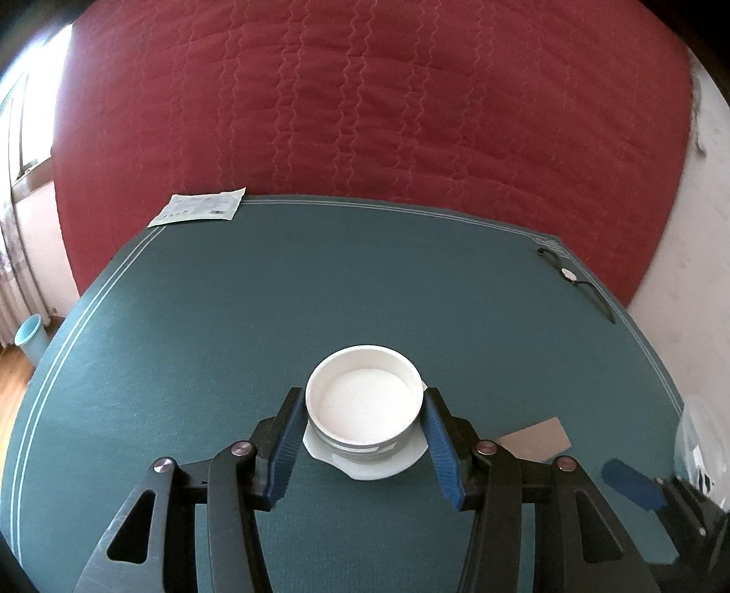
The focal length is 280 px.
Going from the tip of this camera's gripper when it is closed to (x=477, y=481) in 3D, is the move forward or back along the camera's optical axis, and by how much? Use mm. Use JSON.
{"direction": "back", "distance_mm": 65}

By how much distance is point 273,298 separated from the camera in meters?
0.234

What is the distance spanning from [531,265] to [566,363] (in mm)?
190

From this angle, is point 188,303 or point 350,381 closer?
point 350,381

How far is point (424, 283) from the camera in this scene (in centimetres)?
27.9

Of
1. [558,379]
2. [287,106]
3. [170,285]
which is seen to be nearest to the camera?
[558,379]

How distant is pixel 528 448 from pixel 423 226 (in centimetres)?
32.3

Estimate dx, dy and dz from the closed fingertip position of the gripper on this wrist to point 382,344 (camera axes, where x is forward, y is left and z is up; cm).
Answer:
(8.2, -1.2, 1.7)

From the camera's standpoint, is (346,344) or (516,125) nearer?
(346,344)

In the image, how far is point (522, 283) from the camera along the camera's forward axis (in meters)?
0.316

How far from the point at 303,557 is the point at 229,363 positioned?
13.3 cm

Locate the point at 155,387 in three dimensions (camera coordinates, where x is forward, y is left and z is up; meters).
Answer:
(0.151, 0.146, -0.046)

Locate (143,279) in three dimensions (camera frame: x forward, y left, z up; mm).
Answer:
(228, 238, 44)

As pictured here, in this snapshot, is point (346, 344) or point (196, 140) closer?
point (346, 344)

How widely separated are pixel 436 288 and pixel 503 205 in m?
0.318

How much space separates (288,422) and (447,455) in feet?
0.177

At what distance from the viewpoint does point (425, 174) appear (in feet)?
1.374

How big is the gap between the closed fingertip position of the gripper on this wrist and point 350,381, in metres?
0.012

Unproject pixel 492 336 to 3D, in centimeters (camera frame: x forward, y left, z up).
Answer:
(23.5, -11.2, -1.4)

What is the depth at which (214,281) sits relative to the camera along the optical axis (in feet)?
0.790

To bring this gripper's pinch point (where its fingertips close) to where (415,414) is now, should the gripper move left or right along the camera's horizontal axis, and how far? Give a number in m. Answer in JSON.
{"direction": "right", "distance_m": 0.019}

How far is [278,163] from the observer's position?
15.22 inches

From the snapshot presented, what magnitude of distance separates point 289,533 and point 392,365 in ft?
0.331

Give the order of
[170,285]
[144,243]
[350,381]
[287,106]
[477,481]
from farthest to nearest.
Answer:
[287,106], [144,243], [170,285], [350,381], [477,481]

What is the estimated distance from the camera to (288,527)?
110mm

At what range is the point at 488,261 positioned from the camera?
1.119ft

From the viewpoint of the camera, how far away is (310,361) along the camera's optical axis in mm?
192
